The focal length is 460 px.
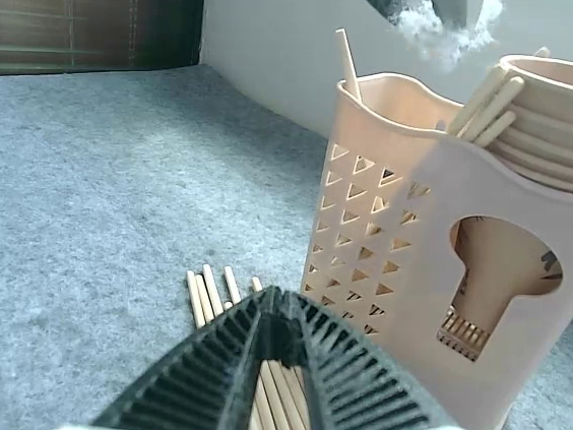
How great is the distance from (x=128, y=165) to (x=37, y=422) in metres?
0.273

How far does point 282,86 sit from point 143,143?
9.26 inches

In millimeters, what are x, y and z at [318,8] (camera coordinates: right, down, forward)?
(40, -256, 567)

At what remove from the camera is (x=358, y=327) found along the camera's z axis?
0.271 metres

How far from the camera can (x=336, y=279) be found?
269 millimetres

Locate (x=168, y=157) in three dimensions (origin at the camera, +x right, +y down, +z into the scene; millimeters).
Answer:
(-123, -60, 484)

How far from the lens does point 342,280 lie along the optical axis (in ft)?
0.870

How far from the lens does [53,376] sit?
24.8 centimetres

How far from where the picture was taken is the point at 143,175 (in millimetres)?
443

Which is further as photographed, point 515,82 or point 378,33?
point 378,33

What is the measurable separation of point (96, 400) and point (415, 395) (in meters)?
0.208

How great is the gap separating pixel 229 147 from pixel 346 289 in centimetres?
30.7

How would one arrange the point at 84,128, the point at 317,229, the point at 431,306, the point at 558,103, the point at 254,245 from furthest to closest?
1. the point at 84,128
2. the point at 254,245
3. the point at 317,229
4. the point at 431,306
5. the point at 558,103

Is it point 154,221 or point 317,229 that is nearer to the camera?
point 317,229

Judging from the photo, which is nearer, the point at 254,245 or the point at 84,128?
the point at 254,245

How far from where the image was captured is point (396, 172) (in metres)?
0.218

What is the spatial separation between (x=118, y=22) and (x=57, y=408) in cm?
59.8

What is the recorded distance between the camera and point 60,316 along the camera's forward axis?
11.14 inches

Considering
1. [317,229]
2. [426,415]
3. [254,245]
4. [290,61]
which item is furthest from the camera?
[290,61]

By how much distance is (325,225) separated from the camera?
262 millimetres

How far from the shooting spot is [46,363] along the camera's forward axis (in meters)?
0.255

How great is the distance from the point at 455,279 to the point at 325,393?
15.0 cm

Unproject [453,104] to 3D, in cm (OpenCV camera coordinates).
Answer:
(9.7, -6.4, 26.0)
